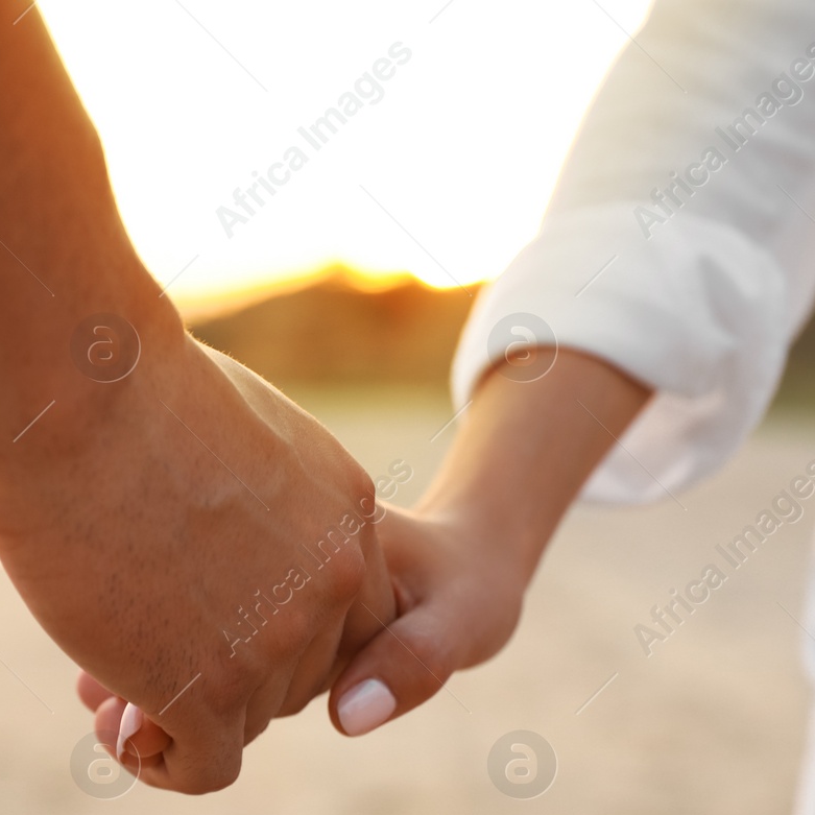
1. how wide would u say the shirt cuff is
123mm.
